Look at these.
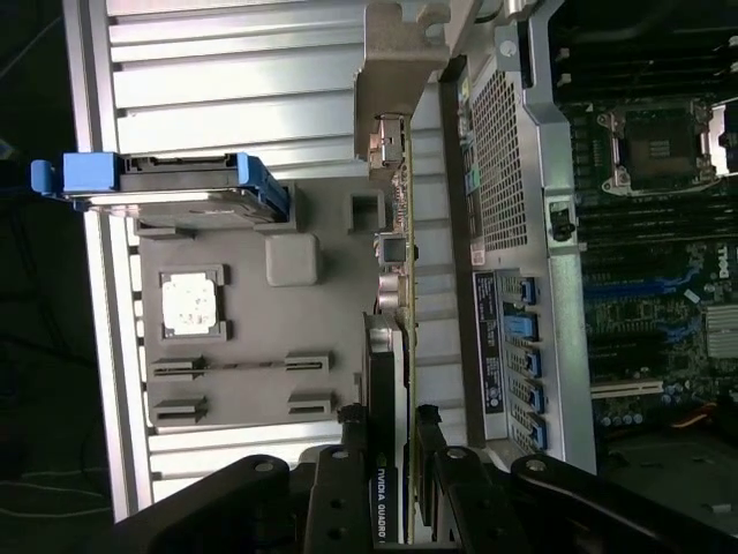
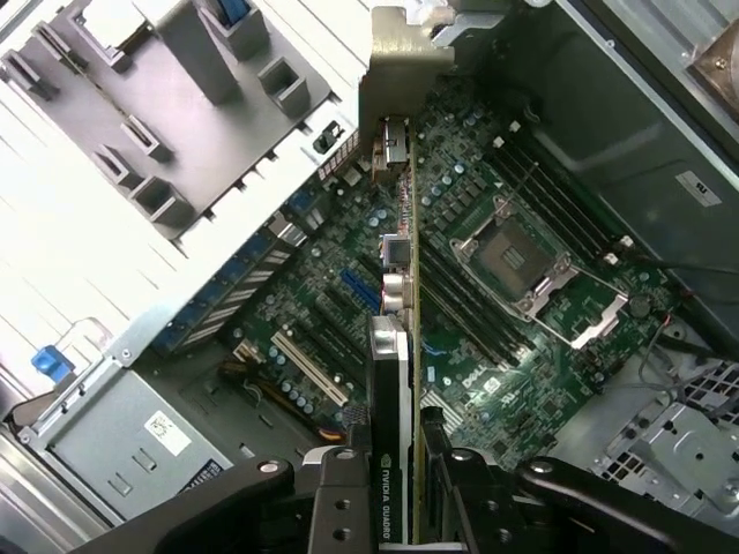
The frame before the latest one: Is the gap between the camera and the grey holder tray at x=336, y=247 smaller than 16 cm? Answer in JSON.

{"result": false}

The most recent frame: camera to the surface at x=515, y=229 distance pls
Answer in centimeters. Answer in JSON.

{"result_cm": 41.0}

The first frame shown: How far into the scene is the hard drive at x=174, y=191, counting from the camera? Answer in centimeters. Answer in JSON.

{"result_cm": 24.2}

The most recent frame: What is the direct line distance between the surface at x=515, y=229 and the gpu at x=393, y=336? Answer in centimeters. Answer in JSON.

{"result_cm": 30.8}

